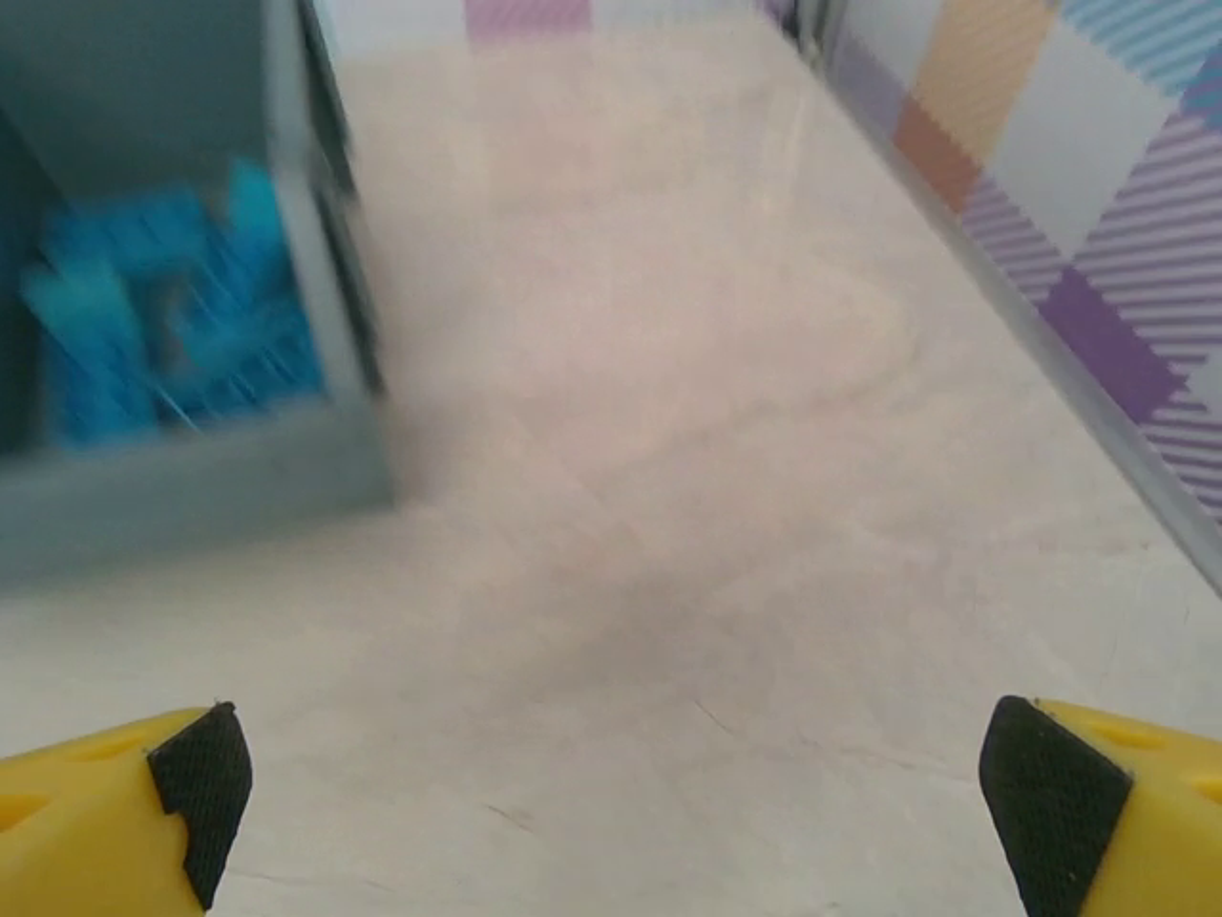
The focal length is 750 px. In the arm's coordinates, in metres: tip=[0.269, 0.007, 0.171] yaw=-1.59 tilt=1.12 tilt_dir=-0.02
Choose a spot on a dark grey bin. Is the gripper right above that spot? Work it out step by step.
Dark grey bin: pixel (191, 497)
Going straight down, the gripper lands at: (612, 910)
Gap right in the picture ≈ -0.130 m
Gap up in the picture ≈ 0.105 m
Picture right, in the arm's axes = (cos(yaw), sin(yaw)) = (cos(-1.59), sin(-1.59)) = (-0.019, -1.000)
Picture up, in the arm's axes = (-sin(yaw), cos(yaw)) = (1.000, -0.019)
Move = gap right · picture right + gap up · picture up = -0.130 · (-0.019, -1.000) + 0.105 · (1.000, -0.019) = (0.107, 0.128) m
New position = tip + move = (0.269, 0.007) + (0.107, 0.128) = (0.376, 0.135) m
Length of the move = √(0.107² + 0.128²) = 0.167 m
Lined up (within 0.02 m)? 0.167 ≥ 0.02, so no
